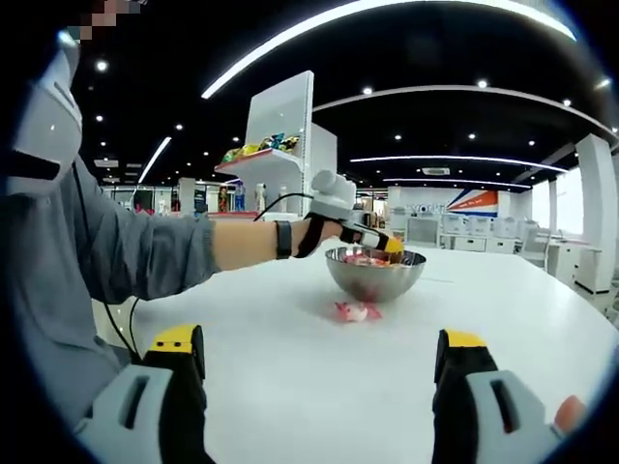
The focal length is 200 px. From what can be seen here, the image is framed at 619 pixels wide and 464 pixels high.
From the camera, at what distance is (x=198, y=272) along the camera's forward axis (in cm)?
24.4

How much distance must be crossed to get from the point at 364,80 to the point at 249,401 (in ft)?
10.741

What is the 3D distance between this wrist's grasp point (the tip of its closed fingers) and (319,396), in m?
0.101

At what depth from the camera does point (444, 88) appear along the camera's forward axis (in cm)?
182.7

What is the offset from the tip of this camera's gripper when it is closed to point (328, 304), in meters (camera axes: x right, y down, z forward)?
(0.008, 0.079, 0.235)

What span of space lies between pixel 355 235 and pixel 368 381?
220 mm

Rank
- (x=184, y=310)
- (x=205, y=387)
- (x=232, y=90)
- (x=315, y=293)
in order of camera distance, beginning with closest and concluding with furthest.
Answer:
(x=205, y=387)
(x=184, y=310)
(x=315, y=293)
(x=232, y=90)

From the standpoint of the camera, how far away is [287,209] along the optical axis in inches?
54.44

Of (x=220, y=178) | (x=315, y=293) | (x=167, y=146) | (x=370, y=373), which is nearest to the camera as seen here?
(x=370, y=373)

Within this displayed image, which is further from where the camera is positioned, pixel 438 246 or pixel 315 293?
pixel 438 246

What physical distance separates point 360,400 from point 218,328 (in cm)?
22.0

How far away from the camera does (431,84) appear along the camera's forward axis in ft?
6.469

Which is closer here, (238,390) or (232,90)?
(238,390)

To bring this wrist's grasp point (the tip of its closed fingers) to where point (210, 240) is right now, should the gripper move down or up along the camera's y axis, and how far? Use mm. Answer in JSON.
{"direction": "up", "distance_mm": 45}

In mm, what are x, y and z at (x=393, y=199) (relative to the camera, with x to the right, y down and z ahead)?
(2094, -934, 5385)

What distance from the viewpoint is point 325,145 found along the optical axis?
3.542 meters

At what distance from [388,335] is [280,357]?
15.0 centimetres

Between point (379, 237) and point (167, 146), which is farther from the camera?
point (167, 146)

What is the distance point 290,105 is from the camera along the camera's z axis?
1.366 metres

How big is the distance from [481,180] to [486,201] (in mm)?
794

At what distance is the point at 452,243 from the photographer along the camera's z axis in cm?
207.1

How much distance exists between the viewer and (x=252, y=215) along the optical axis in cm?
107.6

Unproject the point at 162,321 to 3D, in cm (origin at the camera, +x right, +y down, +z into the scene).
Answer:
(-24.9, 14.1, 23.1)

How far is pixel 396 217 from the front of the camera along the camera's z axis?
2.342 metres

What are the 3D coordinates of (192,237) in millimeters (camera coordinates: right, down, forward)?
(-173, 6, 243)

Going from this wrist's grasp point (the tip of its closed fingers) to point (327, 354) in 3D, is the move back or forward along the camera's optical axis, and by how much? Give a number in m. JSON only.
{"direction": "forward", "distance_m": 0.088}

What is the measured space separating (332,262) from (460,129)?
4.449 metres
